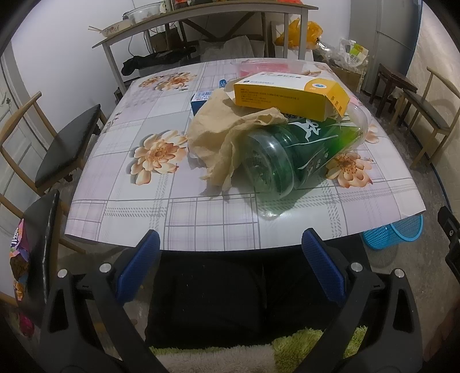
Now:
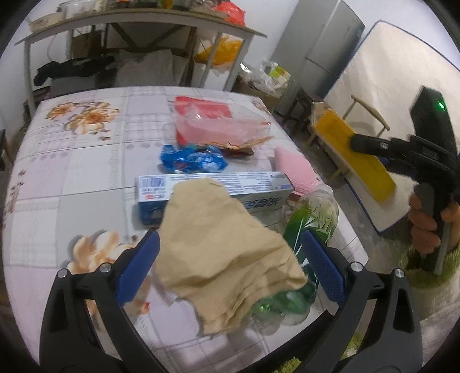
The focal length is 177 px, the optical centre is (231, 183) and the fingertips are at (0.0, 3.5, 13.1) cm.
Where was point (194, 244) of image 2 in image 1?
[215, 117]
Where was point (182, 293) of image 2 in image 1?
[201, 154]
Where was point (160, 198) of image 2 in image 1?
[205, 99]
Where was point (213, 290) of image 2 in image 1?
[221, 148]
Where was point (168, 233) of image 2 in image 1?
[200, 111]
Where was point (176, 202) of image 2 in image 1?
[212, 97]
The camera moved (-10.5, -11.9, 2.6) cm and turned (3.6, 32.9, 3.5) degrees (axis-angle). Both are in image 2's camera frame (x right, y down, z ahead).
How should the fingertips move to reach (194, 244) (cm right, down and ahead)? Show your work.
Match in image 1: (215, 117)
Lens distortion: small
Corrected for the turn = (215, 117) rotated by (-3.6, -32.9, -3.5) degrees = (89, 119)
Parallax in y = 119 - 244 = -125 px
Pixels from centre = 119 - 183 = -64 px
Depth = (focal length * move down - pixels from centre * move ahead) / parallax = (177 * (-11.9) - (-64) * 2.6) / (-125) = (-2106.3 - (-166.4)) / (-125) = -1939.9 / (-125) = 15.5 cm
Right of the camera ≈ -3.4 cm
Down from the camera ≈ 5.7 cm
From the fingertips = (right, down, depth) - fingertips = (-3.4, 5.7, 15.5) - (0.0, 3.5, 13.1) = (-3.4, 2.2, 2.4) cm
Would closing now pinch that exact spot? no
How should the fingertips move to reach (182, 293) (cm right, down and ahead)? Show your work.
Match in image 1: (201, 154)
Lens distortion: too large to triangulate
Depth ≈ 13.6 cm
Right of the camera ≈ -4.5 cm
Down from the camera ≈ 10.2 cm
From the fingertips = (right, down, depth) - fingertips = (-4.5, 10.2, 13.6) - (0.0, 3.5, 13.1) = (-4.5, 6.7, 0.5) cm
Would closing now pinch that exact spot? no
